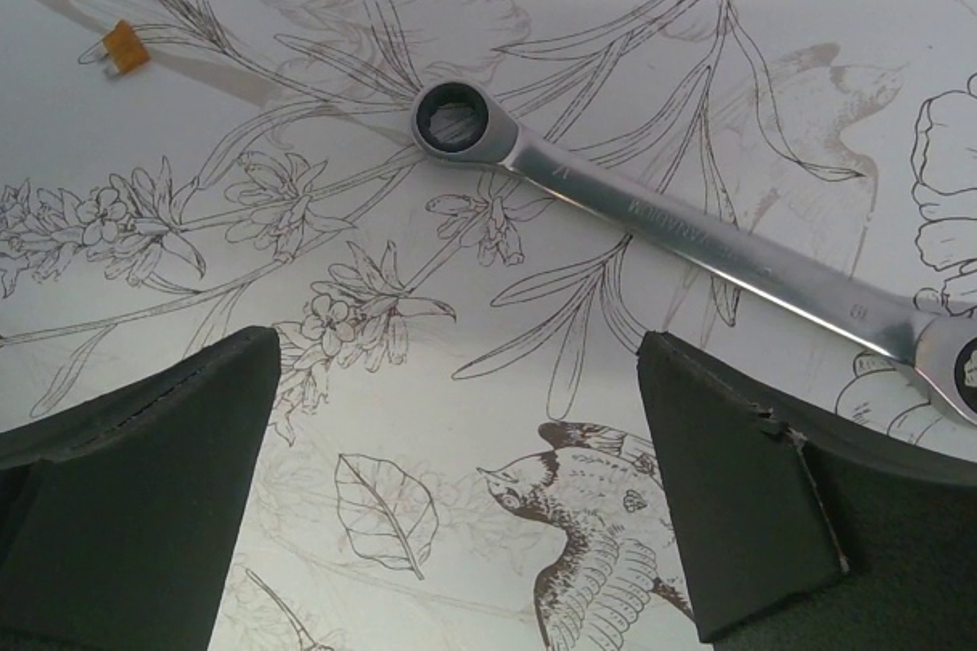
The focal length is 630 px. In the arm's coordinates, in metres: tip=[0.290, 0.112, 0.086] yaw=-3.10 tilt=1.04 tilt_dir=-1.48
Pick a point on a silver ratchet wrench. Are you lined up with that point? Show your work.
Silver ratchet wrench: at (929, 346)
Spot straight below the gripper: (472, 355)
Error right in the picture ≈ 0.151 m
Error up in the picture ≈ 0.002 m
Picture right, in the arm's axes = (cos(yaw), sin(yaw)) = (cos(-3.10), sin(-3.10)) = (-0.999, -0.042)
Picture up, in the arm's axes = (-sin(yaw), cos(yaw)) = (0.042, -0.999)
Move = error right × picture right + error up × picture up = 0.151 × (-0.999, -0.042) + 0.002 × (0.042, -0.999) = (-0.151, -0.008) m
Target = tip + move = (0.290, 0.112) + (-0.151, -0.008) = (0.139, 0.104) m
Distance to move = √((-0.151)² + (-0.008)²) = 0.151 m
Lined up (within 0.02 m)? 0.151 ≥ 0.02, so no
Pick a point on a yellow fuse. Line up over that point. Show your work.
Yellow fuse: at (126, 52)
Spot straight below the gripper: (472, 355)
Error right in the picture ≈ -0.138 m
Error up in the picture ≈ 0.121 m
Picture right, in the arm's axes = (cos(yaw), sin(yaw)) = (cos(-3.10), sin(-3.10)) = (-0.999, -0.042)
Picture up, in the arm's axes = (-sin(yaw), cos(yaw)) = (0.042, -0.999)
Move = error right × picture right + error up × picture up = -0.138 × (-0.999, -0.042) + 0.121 × (0.042, -0.999) = (0.143, -0.115) m
Target = tip + move = (0.290, 0.112) + (0.143, -0.115) = (0.433, -0.003) m
Distance to move = √(0.143² + (-0.115)²) = 0.184 m
Lined up to begin with (within 0.02 m)? 0.184 ≥ 0.02, so no
